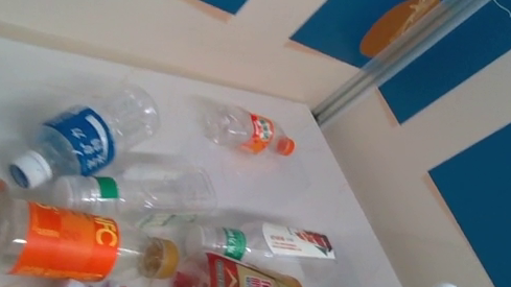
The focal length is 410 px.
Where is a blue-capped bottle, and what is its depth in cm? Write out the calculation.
Pixel: (84, 138)
Edge pixels: (12, 175), (155, 104)
Size in pixels = sqrt((155 - 12)**2 + (175 - 104)**2) = 160 px
Physical size ~ 15.9 cm
Distance = focal length * physical size / size in pixels = 410 * 15.9 / 160 = 40.7 cm
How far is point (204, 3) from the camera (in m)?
0.533
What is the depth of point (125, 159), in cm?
44.6
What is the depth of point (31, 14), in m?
0.449
